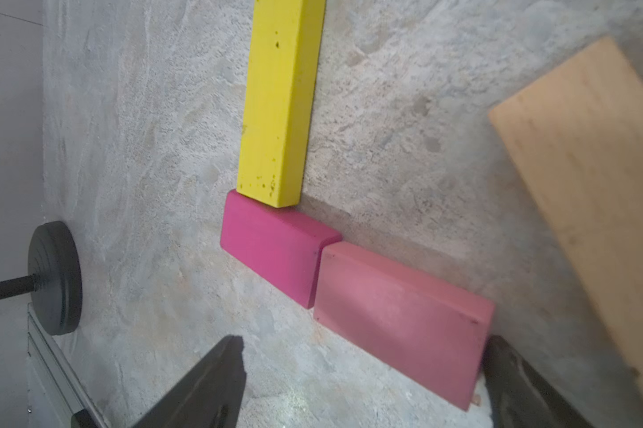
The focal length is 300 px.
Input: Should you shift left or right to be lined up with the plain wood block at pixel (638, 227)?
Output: right
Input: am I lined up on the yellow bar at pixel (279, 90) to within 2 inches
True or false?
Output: false
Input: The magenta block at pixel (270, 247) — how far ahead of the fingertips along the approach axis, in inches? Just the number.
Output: 1.6
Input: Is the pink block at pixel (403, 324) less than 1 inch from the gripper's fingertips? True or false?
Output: true
